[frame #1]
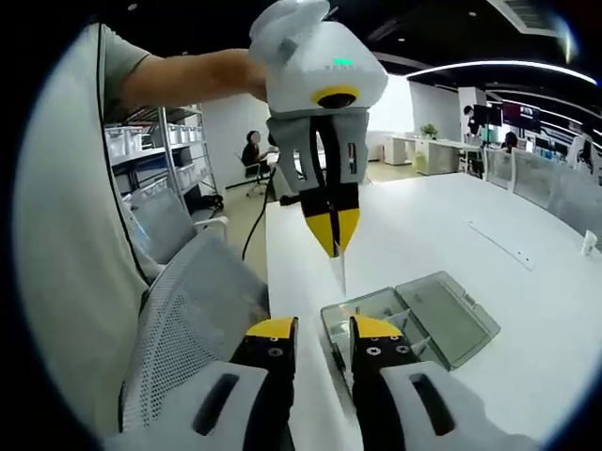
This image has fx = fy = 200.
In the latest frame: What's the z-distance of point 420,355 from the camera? Point 420,355 sits about 8.0 inches away.
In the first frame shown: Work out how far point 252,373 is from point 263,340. My estimate is 1.0 inches.
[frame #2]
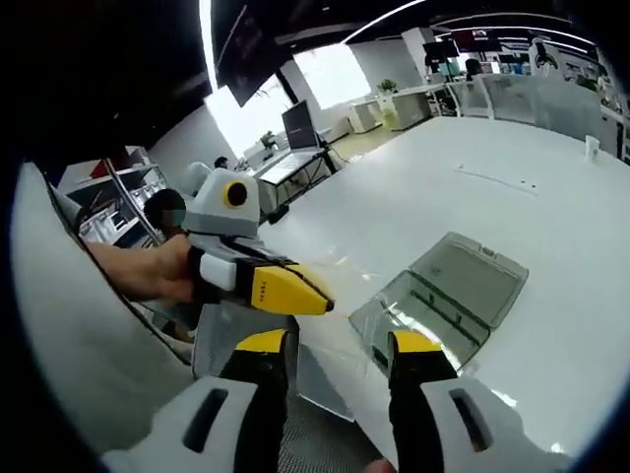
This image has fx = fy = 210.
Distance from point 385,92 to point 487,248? They're about 179.8 inches apart.
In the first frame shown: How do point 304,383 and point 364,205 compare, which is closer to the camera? Point 304,383 sits closer.
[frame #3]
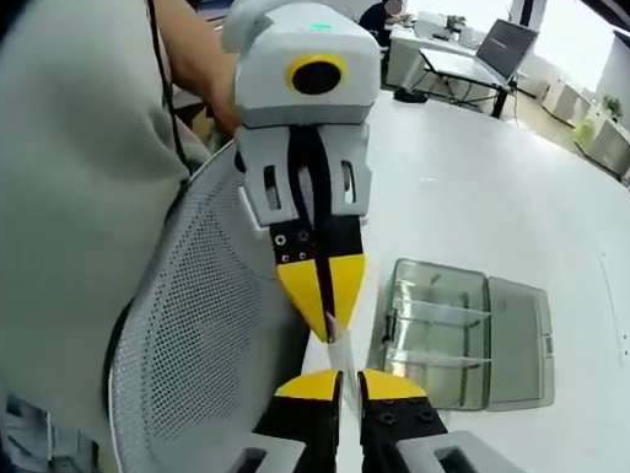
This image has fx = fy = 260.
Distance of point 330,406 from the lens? I'd estimate 2.9 inches.
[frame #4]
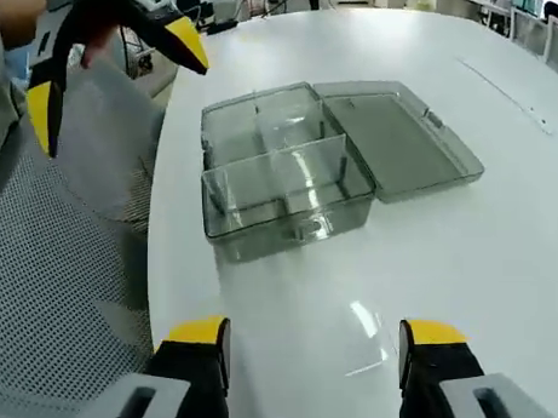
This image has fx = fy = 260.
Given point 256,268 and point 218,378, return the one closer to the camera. Point 218,378 is closer.
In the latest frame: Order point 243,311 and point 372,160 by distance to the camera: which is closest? Point 243,311 is nearer the lens.
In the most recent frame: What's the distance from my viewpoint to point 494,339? 4.7 inches or so.
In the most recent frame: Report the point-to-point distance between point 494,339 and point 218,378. Straight line: 7.5 inches.
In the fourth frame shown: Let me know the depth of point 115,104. 11.4 inches.
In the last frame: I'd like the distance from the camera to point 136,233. Somewhere near 9.5 inches.
